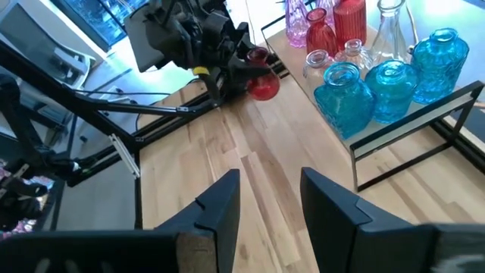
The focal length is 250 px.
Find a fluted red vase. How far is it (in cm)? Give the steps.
Position in the image: (347, 14)
Endpoints: (335, 25), (366, 24)
Size in the image = √((366 - 335)² + (25 - 24)²) = 31 px
Actual size ≈ 6.0 cm
Depth = focal length · actual size / size in the image = 250 · 6.0 / 31 = 48.4 cm
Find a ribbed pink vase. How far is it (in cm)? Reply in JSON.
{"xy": [297, 23], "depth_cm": 54.5}
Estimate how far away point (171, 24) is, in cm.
41.4
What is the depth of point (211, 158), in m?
0.695
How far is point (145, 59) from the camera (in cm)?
100.6
